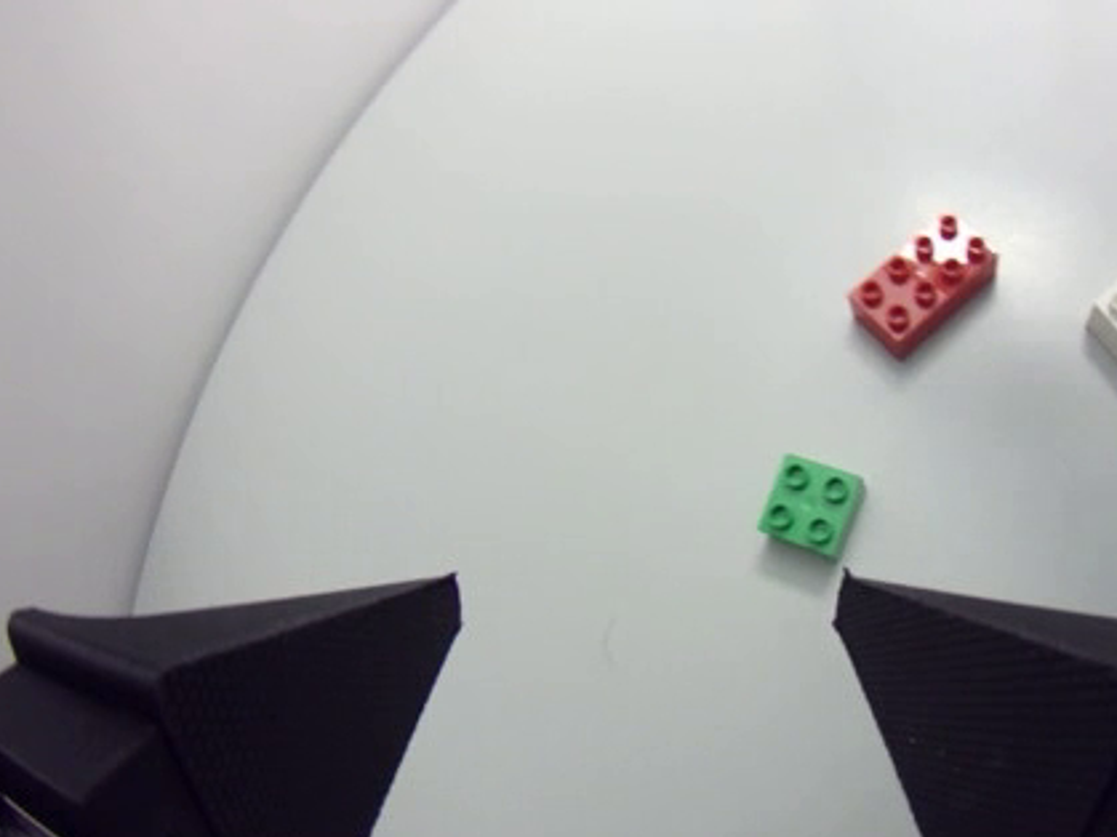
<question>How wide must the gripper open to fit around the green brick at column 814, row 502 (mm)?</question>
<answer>Best guess: 33 millimeters.</answer>
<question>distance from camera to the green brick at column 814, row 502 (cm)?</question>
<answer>Looks like 21.5 centimeters.</answer>
